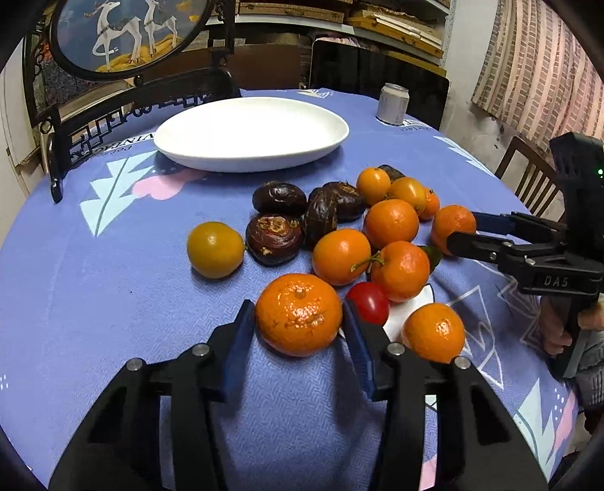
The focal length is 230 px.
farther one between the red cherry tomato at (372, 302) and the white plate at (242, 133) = white plate
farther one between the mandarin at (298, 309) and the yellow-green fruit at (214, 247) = yellow-green fruit
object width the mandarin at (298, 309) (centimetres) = 4
